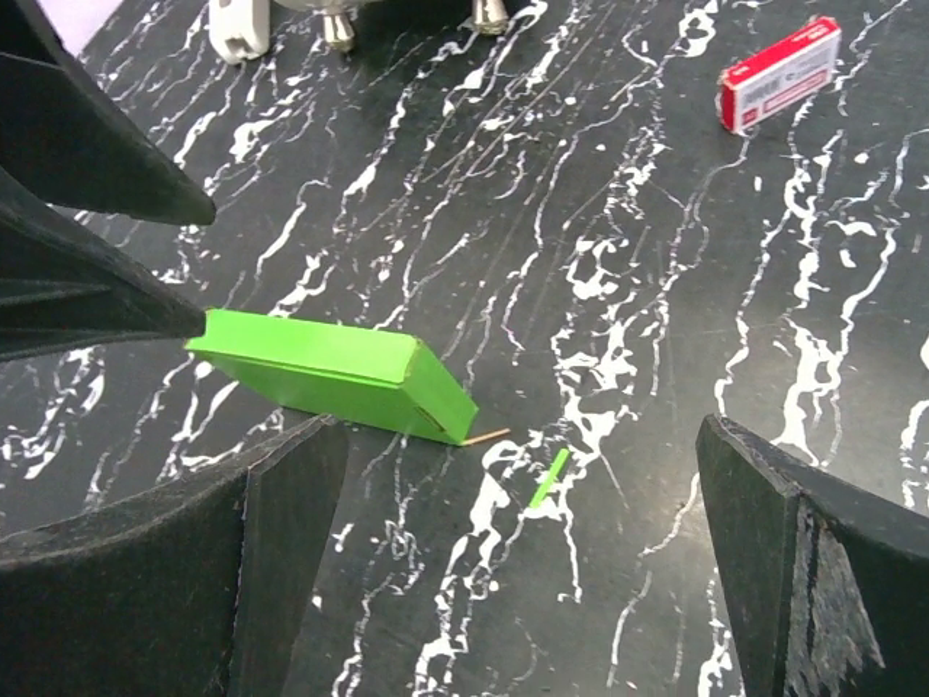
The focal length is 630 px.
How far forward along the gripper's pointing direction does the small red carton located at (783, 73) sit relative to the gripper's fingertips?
272 millimetres.
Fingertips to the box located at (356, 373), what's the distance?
156 millimetres.
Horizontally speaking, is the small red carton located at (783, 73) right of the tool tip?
Yes.
